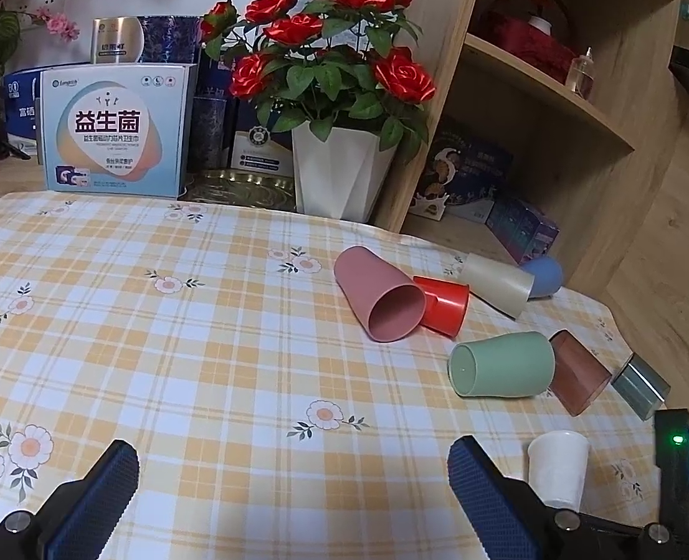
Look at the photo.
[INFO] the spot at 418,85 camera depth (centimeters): 41.7
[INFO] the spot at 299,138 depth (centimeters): 54.2
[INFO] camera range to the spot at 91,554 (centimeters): 5.8
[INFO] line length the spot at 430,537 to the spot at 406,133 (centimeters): 44.9
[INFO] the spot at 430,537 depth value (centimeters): 23.3
